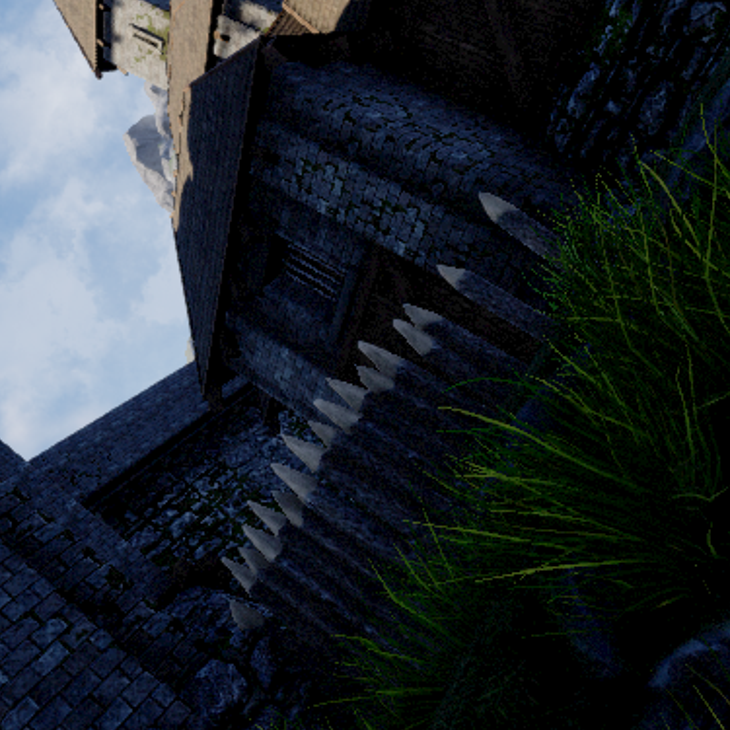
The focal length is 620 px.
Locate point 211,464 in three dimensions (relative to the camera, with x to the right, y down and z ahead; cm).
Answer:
(-586, 376, 2321)

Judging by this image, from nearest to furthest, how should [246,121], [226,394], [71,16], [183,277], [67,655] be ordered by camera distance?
[67,655]
[246,121]
[183,277]
[226,394]
[71,16]

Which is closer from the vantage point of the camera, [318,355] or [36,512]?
[36,512]

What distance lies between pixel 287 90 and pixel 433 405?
6.27m

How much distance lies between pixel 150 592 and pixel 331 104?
9.49 m

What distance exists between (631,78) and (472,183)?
2942 millimetres

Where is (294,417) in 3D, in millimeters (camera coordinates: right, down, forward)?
(-3051, 2259, 26375)

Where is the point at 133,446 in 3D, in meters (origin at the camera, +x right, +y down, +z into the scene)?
(-8.44, 2.98, 22.16)

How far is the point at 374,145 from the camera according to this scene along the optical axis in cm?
933

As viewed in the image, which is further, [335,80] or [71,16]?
[71,16]

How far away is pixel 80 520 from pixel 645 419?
12.8 metres

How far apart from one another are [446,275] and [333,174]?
382 centimetres

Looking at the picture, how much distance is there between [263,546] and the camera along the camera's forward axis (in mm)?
5836

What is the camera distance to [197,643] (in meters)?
5.74

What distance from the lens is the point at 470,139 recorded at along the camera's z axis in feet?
32.5

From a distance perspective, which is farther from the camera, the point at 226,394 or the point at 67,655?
the point at 226,394

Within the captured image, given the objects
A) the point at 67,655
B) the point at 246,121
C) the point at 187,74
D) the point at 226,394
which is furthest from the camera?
the point at 226,394

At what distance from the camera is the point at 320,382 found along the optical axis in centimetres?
1173

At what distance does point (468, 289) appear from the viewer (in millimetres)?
6539

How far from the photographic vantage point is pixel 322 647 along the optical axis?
18.8 ft

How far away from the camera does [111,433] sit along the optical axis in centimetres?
2235

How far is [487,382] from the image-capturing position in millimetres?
6021

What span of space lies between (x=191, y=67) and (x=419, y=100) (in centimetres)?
1008
